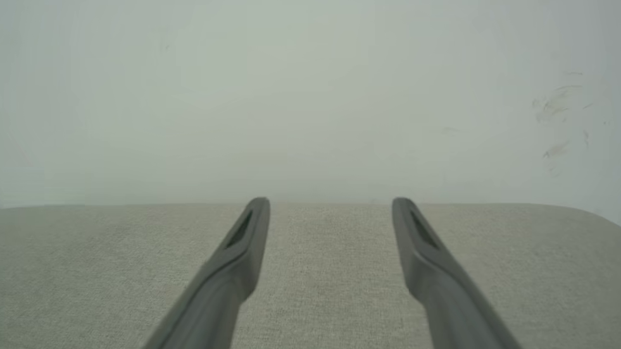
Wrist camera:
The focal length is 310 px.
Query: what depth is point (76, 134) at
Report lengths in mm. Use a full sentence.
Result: The distance between the lens and point (76, 134) is 713 millimeters.
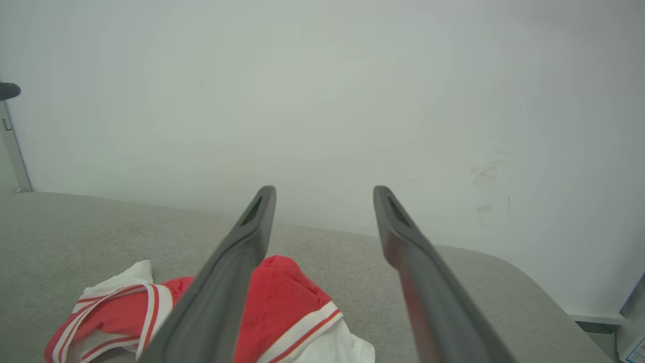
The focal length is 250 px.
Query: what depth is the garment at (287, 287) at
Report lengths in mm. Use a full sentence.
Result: The distance between the lens and the garment at (287, 287) is 220 millimeters.
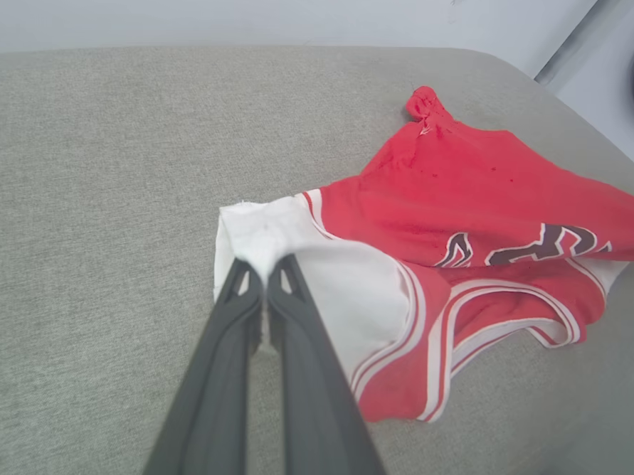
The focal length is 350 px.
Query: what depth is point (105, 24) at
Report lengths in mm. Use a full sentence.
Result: The distance between the lens and point (105, 24) is 476 millimeters.
